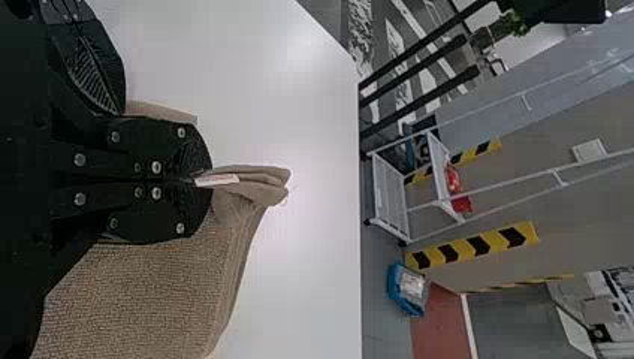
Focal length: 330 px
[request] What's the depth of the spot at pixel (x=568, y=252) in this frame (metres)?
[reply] 1.83
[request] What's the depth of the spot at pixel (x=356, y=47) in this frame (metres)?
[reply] 3.10
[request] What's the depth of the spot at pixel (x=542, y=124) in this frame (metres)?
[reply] 1.93
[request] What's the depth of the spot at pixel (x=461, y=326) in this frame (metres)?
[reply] 2.51
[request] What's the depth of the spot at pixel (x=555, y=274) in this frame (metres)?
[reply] 2.11
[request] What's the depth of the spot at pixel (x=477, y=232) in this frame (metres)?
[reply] 1.91
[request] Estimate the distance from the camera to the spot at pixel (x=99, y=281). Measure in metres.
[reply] 0.24
